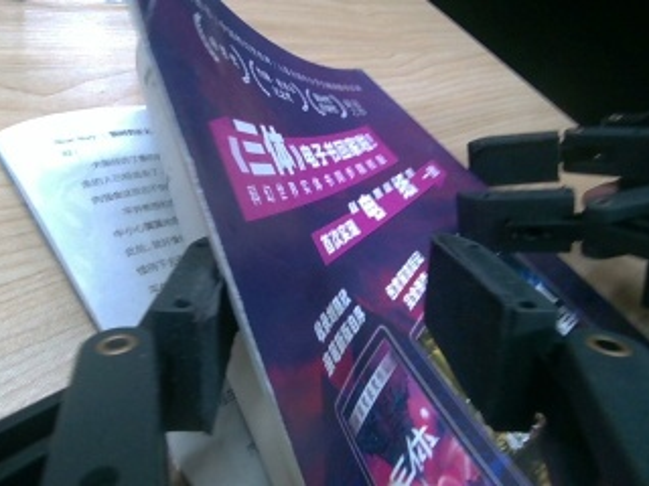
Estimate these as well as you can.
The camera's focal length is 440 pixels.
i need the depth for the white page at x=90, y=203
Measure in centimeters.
12.8cm.
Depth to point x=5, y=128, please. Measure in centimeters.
13.6cm.
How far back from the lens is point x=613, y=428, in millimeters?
54mm.
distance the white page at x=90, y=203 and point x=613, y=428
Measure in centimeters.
13.3cm.
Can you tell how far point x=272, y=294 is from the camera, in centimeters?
10.3cm.
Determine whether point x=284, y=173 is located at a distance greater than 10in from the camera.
No.
